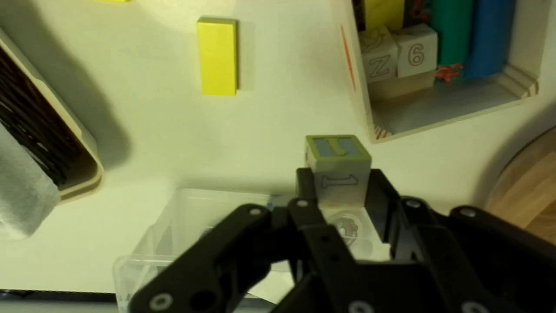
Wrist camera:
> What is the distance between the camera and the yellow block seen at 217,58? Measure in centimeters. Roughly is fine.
26 centimeters
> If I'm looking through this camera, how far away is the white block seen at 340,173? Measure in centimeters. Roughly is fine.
16 centimeters
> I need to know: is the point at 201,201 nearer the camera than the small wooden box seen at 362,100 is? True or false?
false
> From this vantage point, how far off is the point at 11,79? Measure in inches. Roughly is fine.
9 inches
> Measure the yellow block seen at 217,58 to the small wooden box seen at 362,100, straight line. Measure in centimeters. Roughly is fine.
12 centimeters
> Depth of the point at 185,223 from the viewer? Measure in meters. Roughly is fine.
0.38 meters
